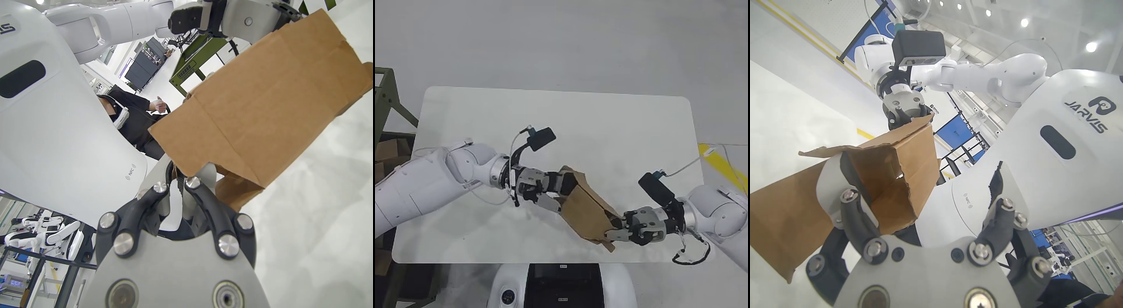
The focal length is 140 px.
Q1. Check whether the distance from the camera to pixel column 1019, row 46 is below 9 meters.
A1. Yep

Q2. Compute the depth of pixel column 971, row 25 in camera coordinates. Measure in meters. No need to be exact.
A2. 4.9 meters

Q3. Give the 3D distance separating pixel column 861, row 96 and pixel column 1019, row 46. Measure in meters. No need to be exact.
A3. 5.1 meters

Q4. I'm trying to figure out if pixel column 1003, row 10 or pixel column 793, row 93 is closer to the camera. Which?
A4. Pixel column 793, row 93

Q5. I need to know which is nearer the camera, pixel column 982, row 25 or pixel column 1014, row 187.
A5. Pixel column 1014, row 187

Q6. Kindly provide the distance between pixel column 971, row 25 and pixel column 1003, row 10. Measure in meters. No need to be exact.
A6. 1.5 meters

Q7. Checking: how far is pixel column 861, row 96 from my camera right now? Measure in meters. No need to be exact.
A7. 2.1 meters

